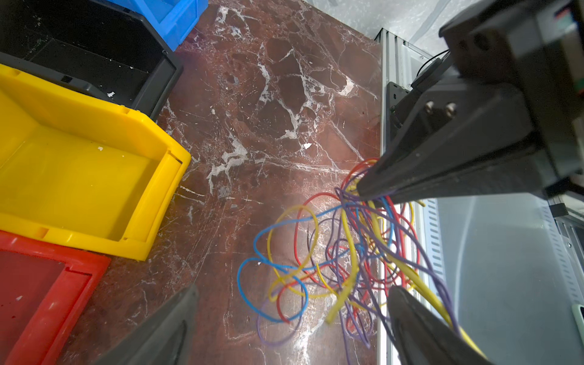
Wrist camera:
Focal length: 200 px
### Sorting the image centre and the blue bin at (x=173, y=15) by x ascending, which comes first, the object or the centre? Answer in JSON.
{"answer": "the object"}

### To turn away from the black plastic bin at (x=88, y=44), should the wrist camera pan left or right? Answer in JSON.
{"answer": "right"}

